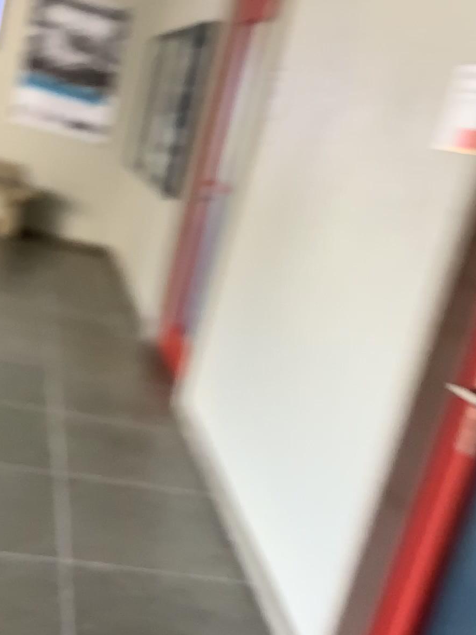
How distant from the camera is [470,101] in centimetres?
227

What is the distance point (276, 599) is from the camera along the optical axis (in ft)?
9.02

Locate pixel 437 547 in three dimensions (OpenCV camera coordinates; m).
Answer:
(0.49, 0.56, 2.09)

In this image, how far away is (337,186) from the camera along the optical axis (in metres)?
3.10

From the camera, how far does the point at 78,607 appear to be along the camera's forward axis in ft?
8.12

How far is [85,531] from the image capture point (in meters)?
2.95

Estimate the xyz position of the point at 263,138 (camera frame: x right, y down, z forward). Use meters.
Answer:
(0.12, -0.85, 4.25)

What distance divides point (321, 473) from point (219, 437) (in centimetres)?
121

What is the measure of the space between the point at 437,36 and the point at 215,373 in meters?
2.05

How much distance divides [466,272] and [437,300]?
102 millimetres

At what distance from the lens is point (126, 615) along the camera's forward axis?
250cm

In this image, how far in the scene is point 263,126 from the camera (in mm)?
4328

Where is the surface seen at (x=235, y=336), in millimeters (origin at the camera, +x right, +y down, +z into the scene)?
(-10, 89, 3996)

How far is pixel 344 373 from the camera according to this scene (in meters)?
2.68

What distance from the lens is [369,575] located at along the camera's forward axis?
2272 millimetres
